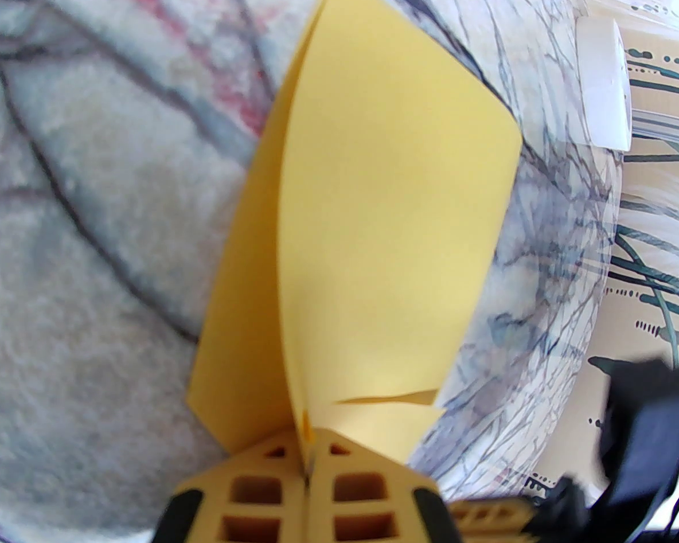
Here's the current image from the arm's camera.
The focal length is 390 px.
Estimate how far from the lens point [572, 371] is.
437 mm
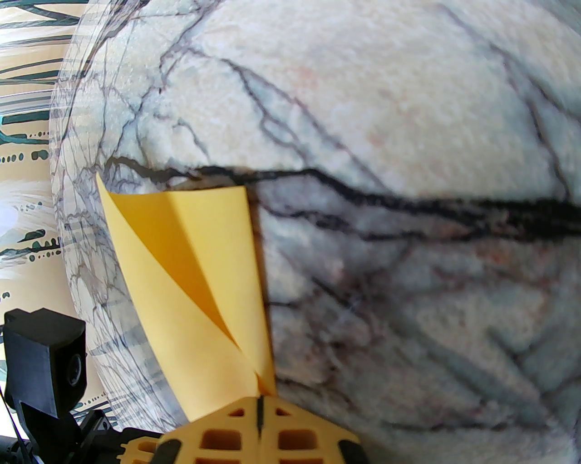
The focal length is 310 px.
Estimate how far from the lens point [197, 160] is.
94 mm
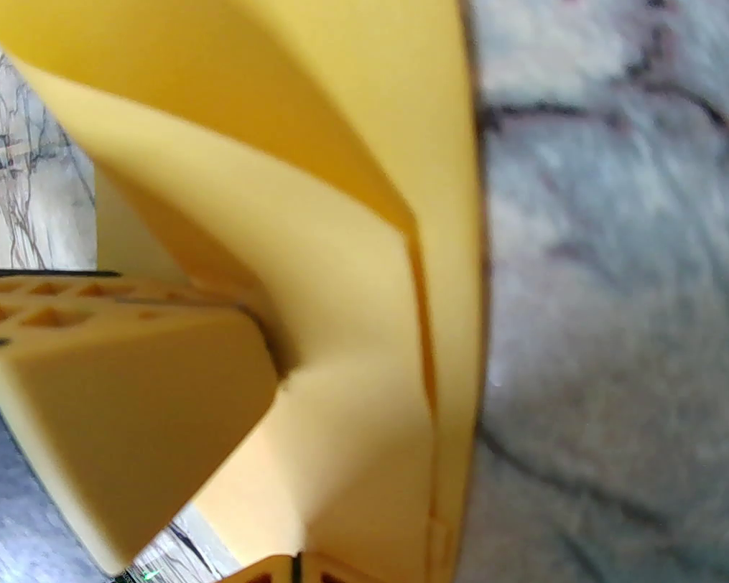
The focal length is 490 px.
Estimate how far from the lens point [562, 14] is.
33 mm
